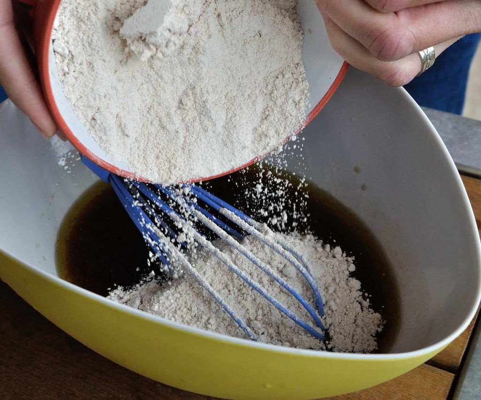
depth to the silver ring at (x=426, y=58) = 16 inches.
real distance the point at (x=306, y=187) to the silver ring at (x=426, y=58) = 6 inches.
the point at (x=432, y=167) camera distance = 18 inches.
